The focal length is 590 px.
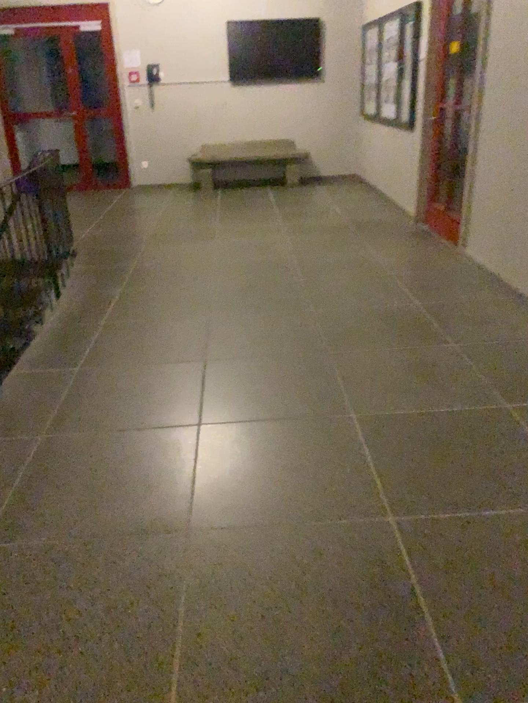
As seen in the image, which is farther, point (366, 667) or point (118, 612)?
point (118, 612)

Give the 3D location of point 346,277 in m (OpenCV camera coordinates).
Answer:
(0.63, -0.50, 4.42)

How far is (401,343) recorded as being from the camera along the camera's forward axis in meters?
3.28

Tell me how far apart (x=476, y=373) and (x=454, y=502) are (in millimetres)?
1027

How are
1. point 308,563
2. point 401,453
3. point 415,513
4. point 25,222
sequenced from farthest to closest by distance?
1. point 25,222
2. point 401,453
3. point 415,513
4. point 308,563

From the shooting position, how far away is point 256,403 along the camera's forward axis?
2729mm

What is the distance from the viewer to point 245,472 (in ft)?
7.40

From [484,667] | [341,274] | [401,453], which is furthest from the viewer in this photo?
[341,274]

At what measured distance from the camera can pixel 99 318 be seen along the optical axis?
12.6 feet

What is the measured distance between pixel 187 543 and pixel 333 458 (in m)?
0.69

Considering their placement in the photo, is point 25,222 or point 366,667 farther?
point 25,222

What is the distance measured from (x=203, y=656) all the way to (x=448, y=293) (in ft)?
10.1

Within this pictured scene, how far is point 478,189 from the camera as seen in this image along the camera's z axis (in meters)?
4.27

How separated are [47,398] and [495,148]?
10.8ft

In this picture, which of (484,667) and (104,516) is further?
(104,516)

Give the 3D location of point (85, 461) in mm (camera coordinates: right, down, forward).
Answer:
(-719, 476, 2375)

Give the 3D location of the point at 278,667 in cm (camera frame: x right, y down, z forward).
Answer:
(4, 83, 150)

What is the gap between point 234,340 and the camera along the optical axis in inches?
135

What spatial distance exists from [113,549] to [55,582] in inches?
7.7

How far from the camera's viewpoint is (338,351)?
322cm

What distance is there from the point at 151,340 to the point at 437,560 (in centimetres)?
216

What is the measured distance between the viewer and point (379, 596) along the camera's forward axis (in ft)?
5.57

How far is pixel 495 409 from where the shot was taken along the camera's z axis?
260 centimetres
